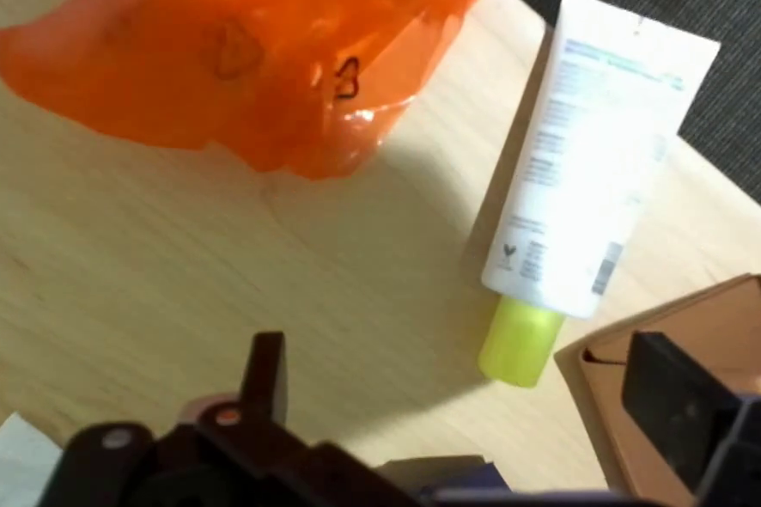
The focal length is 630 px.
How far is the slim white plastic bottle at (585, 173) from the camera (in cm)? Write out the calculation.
Real size ≈ 12.4 cm
Endpoints: (510, 381), (642, 18)
Size in pixels = √((642 - 510)² + (381 - 18)²) = 386 px
Distance from the camera = focal length · real size / size in pixels = 630 · 12.4 / 386 = 20.2 cm
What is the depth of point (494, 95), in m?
0.215
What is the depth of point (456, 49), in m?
0.212
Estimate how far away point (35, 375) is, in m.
0.250
